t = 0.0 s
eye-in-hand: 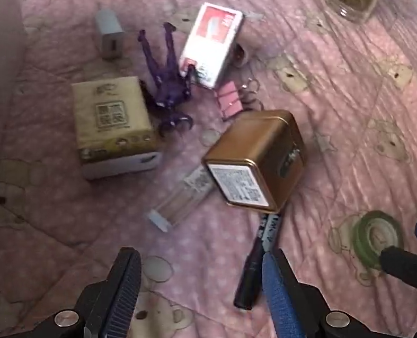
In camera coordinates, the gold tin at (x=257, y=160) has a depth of 18.5 cm.
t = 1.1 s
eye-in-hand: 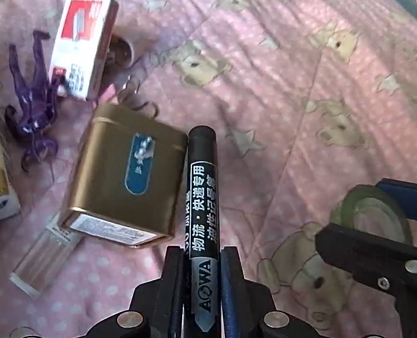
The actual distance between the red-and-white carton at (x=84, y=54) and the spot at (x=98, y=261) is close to 13.0 cm.
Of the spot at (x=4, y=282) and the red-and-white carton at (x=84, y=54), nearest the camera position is the spot at (x=4, y=282).
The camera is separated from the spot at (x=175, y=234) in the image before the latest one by 20.9 cm.
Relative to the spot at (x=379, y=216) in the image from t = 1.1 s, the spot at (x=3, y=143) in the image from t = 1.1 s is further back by 2.6 cm.
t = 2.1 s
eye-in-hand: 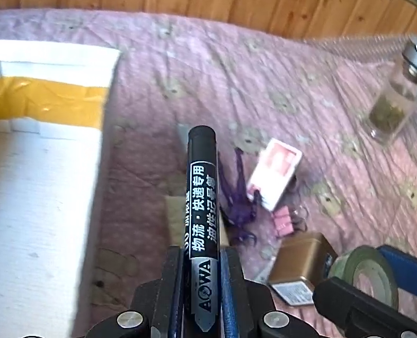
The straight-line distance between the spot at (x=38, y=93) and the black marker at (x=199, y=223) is 26.1 cm.
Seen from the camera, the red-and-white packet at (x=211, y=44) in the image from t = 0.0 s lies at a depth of 26.0 cm.
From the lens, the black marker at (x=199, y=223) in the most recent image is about 12.9 cm away.
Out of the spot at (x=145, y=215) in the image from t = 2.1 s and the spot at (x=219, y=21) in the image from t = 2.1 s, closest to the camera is the spot at (x=145, y=215) in the image from t = 2.1 s.
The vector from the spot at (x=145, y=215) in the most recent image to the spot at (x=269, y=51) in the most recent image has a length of 45.9 cm.
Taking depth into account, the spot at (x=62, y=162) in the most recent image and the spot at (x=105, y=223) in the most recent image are 8.7 cm apart.
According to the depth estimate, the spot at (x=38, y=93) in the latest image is 29.9 cm from the camera.
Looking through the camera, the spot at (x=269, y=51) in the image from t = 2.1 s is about 62.2 cm away.
